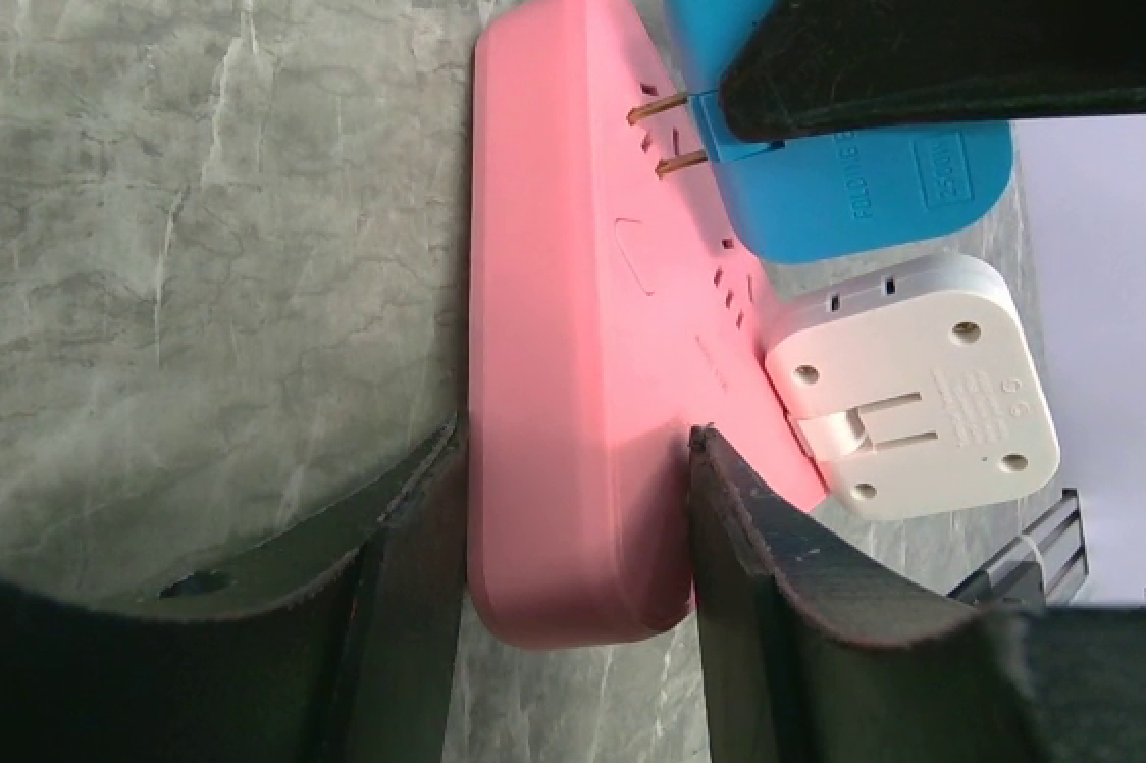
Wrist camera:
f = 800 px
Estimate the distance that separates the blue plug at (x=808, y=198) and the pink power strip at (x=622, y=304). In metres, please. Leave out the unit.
0.046
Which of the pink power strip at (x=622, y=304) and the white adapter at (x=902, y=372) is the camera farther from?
white adapter
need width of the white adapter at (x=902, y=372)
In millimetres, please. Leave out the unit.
59
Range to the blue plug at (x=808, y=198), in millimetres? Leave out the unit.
159
